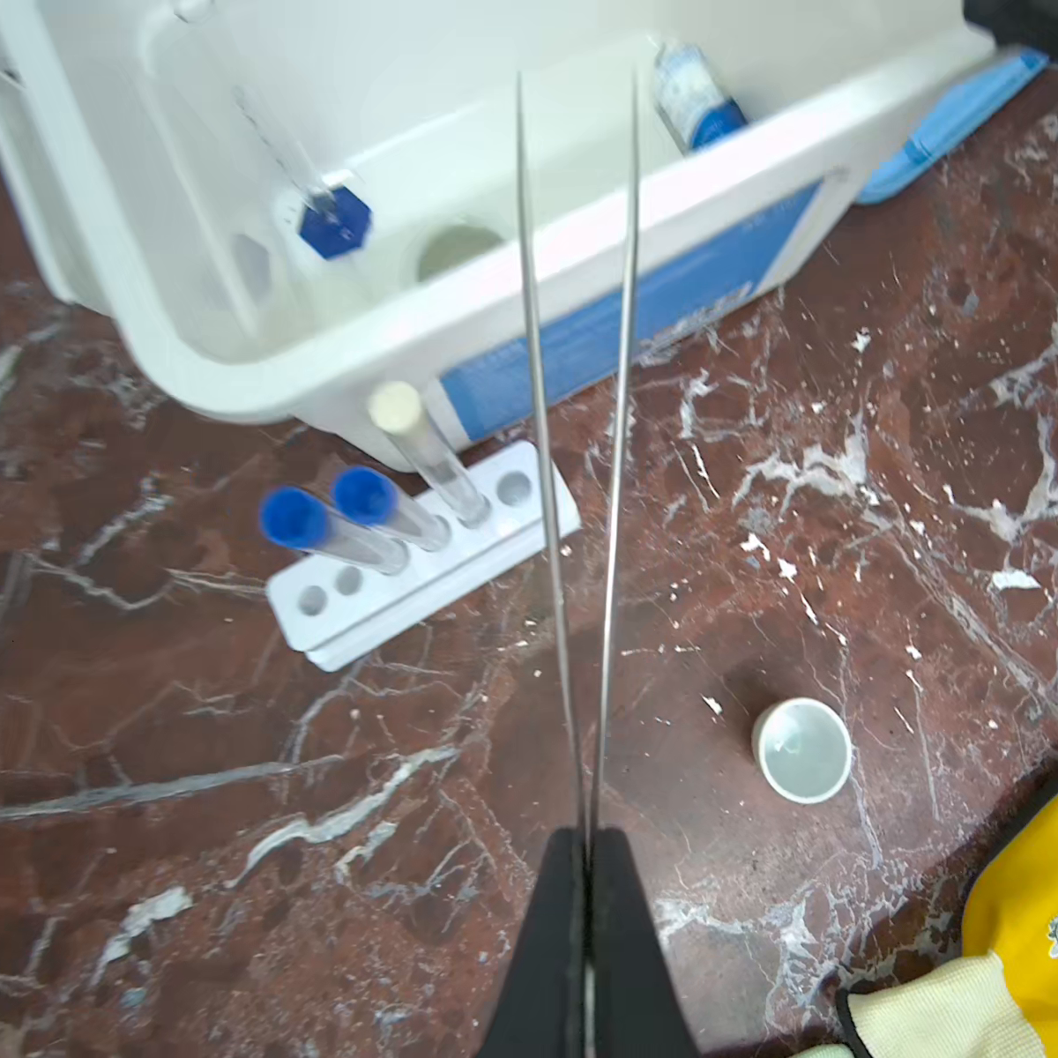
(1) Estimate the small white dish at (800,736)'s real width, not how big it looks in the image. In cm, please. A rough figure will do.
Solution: 5 cm.
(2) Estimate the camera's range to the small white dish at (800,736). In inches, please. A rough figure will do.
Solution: 12 in.
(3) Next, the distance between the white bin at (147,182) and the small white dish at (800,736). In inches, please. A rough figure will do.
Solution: 14 in.
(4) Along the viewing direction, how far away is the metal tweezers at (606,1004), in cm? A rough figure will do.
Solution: 6 cm.
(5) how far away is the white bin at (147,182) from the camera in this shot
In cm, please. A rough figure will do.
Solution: 20 cm.
